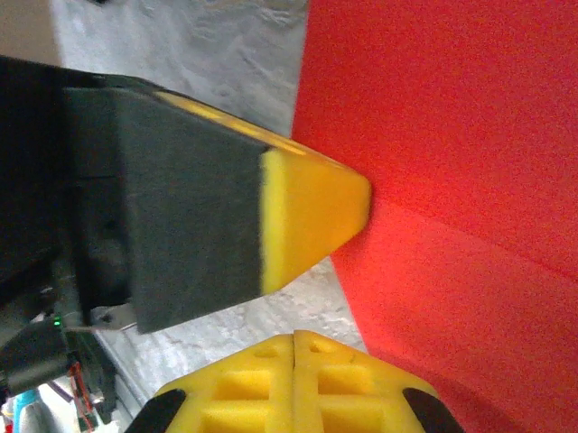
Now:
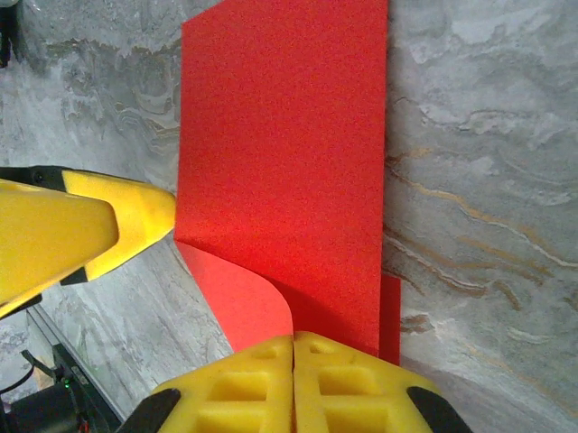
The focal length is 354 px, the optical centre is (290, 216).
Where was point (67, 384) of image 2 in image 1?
[57, 322]
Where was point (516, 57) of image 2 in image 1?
out of view
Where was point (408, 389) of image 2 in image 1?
on the gripper
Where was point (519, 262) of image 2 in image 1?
out of view
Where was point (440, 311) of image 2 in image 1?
out of view
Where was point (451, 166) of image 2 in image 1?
out of view
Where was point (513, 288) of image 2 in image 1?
out of view
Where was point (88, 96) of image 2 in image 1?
out of view
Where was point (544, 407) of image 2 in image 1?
out of view
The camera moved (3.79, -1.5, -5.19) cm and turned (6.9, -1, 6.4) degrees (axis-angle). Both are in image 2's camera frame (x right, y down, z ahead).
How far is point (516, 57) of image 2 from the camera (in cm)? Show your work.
Same point in image 1: out of view, so can't triangulate
Estimated depth ≈ 8.3 cm
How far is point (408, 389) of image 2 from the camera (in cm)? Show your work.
Same point in image 1: it moves with the camera, so can't triangulate
Estimated depth ≈ 6.3 cm
